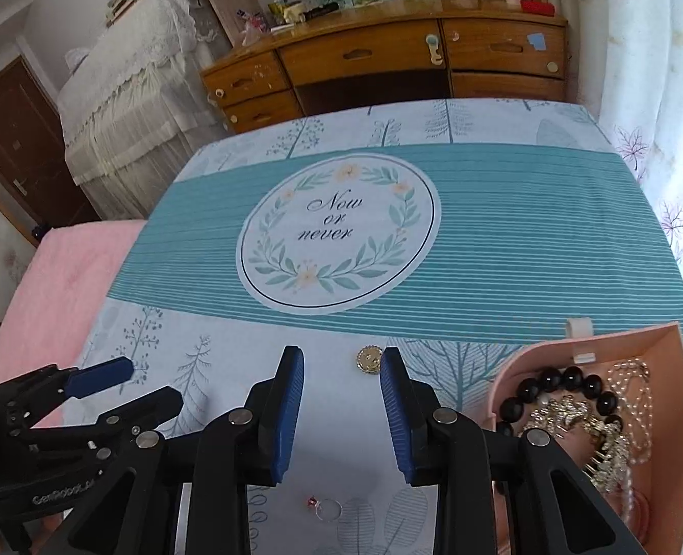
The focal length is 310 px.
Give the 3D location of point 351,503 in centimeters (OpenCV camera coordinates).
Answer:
(0.6, 13.7, 15.3)

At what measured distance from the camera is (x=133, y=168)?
1267 millimetres

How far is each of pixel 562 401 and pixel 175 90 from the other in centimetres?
137.2

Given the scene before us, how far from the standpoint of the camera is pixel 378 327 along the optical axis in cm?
21.8

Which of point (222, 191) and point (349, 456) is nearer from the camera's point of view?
point (349, 456)

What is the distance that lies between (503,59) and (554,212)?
68.4cm

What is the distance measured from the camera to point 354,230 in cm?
27.8

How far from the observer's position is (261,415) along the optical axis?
0.259 ft

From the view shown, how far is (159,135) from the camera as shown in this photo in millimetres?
1055

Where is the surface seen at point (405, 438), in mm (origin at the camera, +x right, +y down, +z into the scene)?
(17, 43, 75)

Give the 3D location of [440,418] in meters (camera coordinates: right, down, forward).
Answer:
(0.028, 0.039, 0.078)

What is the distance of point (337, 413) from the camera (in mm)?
191

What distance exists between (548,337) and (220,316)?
267 millimetres

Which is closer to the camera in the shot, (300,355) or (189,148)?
(300,355)

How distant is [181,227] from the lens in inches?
15.07

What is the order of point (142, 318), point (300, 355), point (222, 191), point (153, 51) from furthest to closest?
point (153, 51), point (222, 191), point (142, 318), point (300, 355)

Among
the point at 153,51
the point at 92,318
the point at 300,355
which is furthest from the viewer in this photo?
the point at 153,51

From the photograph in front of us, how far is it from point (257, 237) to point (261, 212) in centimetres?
3.9

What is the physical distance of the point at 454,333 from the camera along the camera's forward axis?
7.81 inches

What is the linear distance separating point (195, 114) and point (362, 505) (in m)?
1.320

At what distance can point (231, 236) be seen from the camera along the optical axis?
1.085 ft

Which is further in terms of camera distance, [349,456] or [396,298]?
[396,298]

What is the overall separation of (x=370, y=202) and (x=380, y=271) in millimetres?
81
